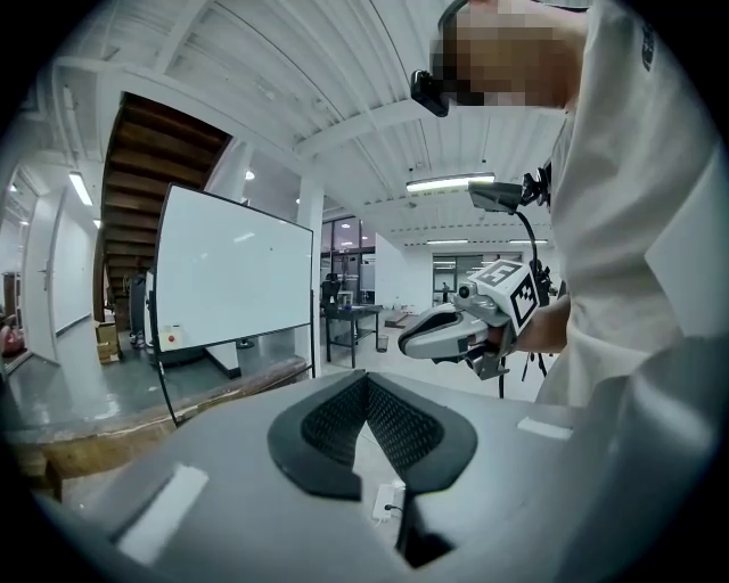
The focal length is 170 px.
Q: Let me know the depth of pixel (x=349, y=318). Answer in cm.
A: approx. 233.8 centimetres
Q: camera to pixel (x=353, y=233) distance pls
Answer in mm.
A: approx. 5054 millimetres
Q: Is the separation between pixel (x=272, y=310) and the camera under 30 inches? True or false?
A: false
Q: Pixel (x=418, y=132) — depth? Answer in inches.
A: approx. 58.3 inches
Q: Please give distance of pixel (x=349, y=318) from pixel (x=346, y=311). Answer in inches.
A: approx. 4.0 inches
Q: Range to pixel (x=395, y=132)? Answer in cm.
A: approx. 151.8 centimetres
